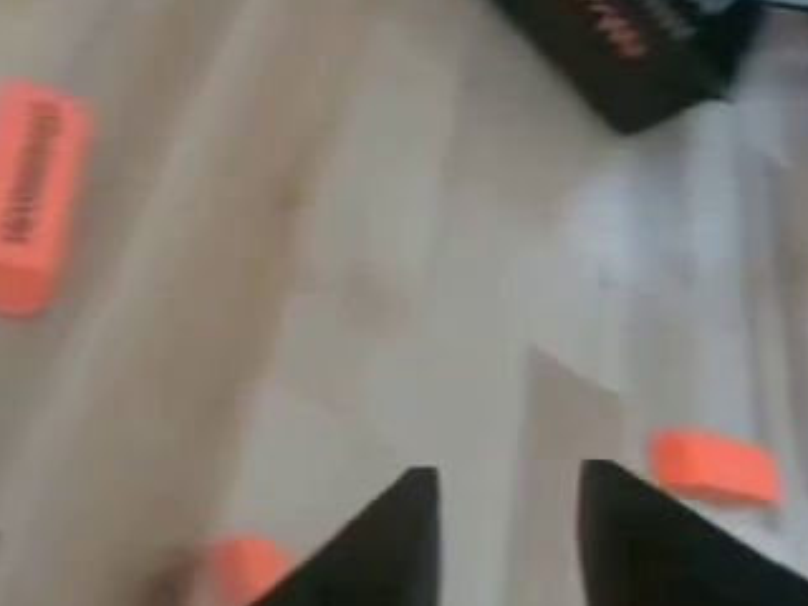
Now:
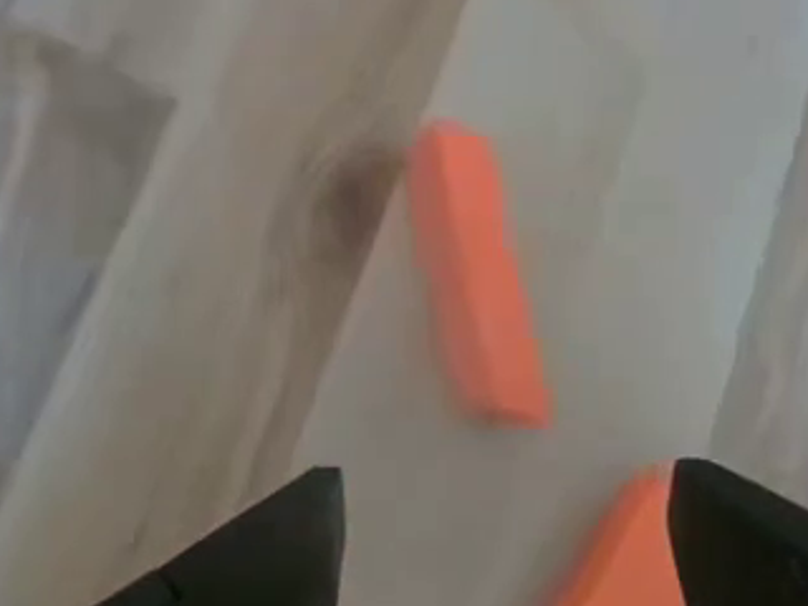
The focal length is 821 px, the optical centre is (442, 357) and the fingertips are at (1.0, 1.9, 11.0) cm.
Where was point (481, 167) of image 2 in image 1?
[274, 565]
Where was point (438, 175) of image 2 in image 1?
[236, 573]
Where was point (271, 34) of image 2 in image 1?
[85, 465]
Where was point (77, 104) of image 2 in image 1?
out of view
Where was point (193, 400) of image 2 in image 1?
out of view
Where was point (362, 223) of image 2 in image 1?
out of view
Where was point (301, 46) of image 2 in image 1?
[113, 473]
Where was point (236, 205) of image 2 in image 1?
out of view
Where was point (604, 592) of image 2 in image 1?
out of view
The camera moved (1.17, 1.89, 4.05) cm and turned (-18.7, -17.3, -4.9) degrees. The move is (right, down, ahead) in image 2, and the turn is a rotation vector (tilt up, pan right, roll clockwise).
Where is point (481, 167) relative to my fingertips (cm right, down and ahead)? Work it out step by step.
In image 1: (274, 565)
Lens distortion: small
Corrected for the turn = (274, 565) rotated by (18.7, 17.3, 4.9) degrees = (522, 286)
Disparity in y = 286 - 167 = 119 px
Pixels from centre = 286 - 357 = -71 px
Depth = (focal length * move down - pixels from centre * move ahead) / disparity = (821 * 1.89 - (-71) * 4.05) / 119 = (1551.69 - (-287.55)) / 119 = 1839.24 / 119 = 15.5 cm
Right of the camera = (x - centre x) * depth / focal length = (481 - 442) * 15.5 / 821 = 0.7 cm
Down from the camera = (y - centre y) * depth / focal length = (167 - 357) * 15.5 / 821 = -3.6 cm
Offset = (right, down, depth) - fingertips = (0.7, -3.6, 15.5) - (1.0, 1.9, 11.0) = (-0.3, -5.5, 4.5) cm
Would closing now pinch that exact spot? no
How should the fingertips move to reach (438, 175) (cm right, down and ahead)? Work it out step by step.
In image 1: (236, 573)
Lens distortion: small
Corrected for the turn = (236, 573) rotated by (18.7, 17.3, 4.9) degrees = (487, 289)
Disparity in y = 289 - 175 = 114 px
Pixels from centre = 289 - 357 = -68 px
Depth = (focal length * move down - pixels from centre * move ahead) / disparity = (821 * 1.89 - (-68) * 4.05) / 114 = (1551.69 - (-275.4)) / 114 = 1827.09 / 114 = 16.0 cm
Right of the camera = (x - centre x) * depth / focal length = (438 - 442) * 16.0 / 821 = -0.1 cm
Down from the camera = (y - centre y) * depth / focal length = (175 - 357) * 16.0 / 821 = -3.5 cm
Offset = (right, down, depth) - fingertips = (-0.1, -3.5, 16.0) - (1.0, 1.9, 11.0) = (-1.1, -5.4, 5.0) cm
Would closing now pinch that exact spot? no
